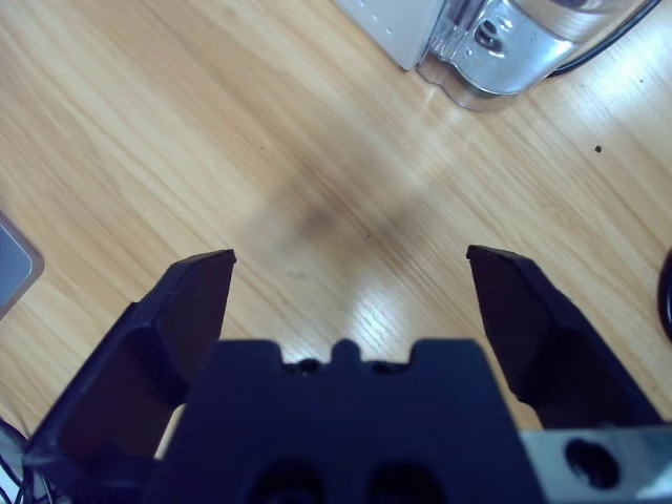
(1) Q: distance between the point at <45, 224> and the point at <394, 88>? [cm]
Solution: approx. 25.7 centimeters
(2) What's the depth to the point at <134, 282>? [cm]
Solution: approx. 21.4 centimeters
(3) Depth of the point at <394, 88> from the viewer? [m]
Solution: approx. 0.215 meters
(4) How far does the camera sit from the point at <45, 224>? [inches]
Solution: approx. 8.3 inches
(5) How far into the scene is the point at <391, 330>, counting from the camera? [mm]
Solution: approx. 222 millimeters
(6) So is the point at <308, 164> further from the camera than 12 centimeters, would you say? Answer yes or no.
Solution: yes
